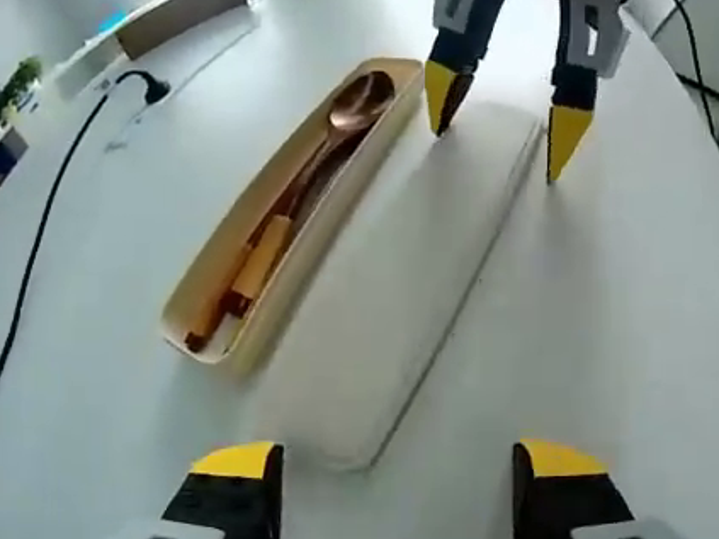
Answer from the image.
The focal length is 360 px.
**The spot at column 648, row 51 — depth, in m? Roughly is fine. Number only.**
0.27

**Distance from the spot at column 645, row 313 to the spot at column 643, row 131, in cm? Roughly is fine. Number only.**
16

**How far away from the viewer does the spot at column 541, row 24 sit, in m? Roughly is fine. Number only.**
0.32

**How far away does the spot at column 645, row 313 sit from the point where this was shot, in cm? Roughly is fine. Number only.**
13

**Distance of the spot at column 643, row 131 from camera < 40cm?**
yes

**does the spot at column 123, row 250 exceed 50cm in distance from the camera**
no

